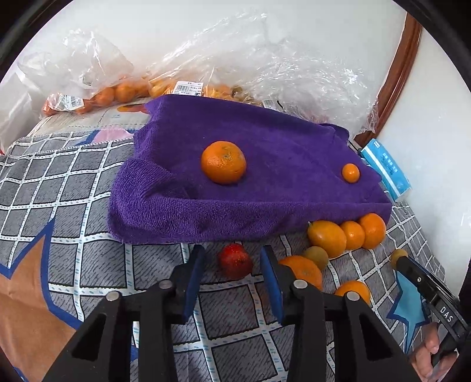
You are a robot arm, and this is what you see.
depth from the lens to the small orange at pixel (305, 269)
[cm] 10.7cm.
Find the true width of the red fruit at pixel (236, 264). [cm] 2.0cm.
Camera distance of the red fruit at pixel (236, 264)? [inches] 4.4in.
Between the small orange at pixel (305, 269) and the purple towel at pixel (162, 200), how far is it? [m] 0.099m.
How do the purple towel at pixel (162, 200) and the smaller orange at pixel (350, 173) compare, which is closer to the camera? The purple towel.
